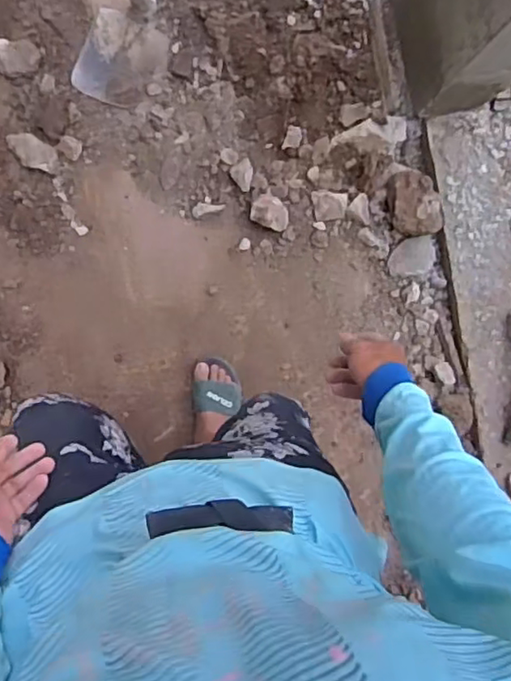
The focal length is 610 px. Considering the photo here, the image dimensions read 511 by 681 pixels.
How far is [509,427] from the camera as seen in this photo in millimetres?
1443

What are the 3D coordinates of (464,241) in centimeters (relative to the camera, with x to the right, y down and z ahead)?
(49.2, -23.2, 144.4)

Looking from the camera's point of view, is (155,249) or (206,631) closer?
(206,631)

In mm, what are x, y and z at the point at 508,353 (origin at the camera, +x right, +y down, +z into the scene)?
(610, 31, 1464)

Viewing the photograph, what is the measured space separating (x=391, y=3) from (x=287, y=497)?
127.6 cm

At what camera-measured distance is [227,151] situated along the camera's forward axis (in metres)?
1.39

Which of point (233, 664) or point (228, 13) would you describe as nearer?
point (233, 664)

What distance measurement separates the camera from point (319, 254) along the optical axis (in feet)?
4.82

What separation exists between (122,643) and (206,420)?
1050 millimetres

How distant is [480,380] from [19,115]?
4.012 feet

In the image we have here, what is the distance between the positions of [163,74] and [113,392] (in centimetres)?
73.8

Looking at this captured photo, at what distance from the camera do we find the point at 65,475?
0.66m

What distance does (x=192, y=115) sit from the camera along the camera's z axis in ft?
4.61

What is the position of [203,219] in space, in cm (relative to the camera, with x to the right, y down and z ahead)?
(-12.0, -27.9, 143.8)

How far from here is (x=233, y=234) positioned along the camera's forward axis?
144.8cm

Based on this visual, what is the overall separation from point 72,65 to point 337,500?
1.21 metres

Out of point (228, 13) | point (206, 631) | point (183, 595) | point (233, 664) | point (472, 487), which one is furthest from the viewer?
point (228, 13)

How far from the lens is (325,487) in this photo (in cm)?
61.8

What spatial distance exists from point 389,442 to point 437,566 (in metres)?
0.17

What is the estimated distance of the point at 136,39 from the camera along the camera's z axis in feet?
4.68

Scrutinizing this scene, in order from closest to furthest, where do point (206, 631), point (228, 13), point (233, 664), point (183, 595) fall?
point (233, 664) → point (206, 631) → point (183, 595) → point (228, 13)

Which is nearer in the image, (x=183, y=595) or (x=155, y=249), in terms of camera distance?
(x=183, y=595)

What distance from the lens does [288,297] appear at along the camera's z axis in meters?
1.46
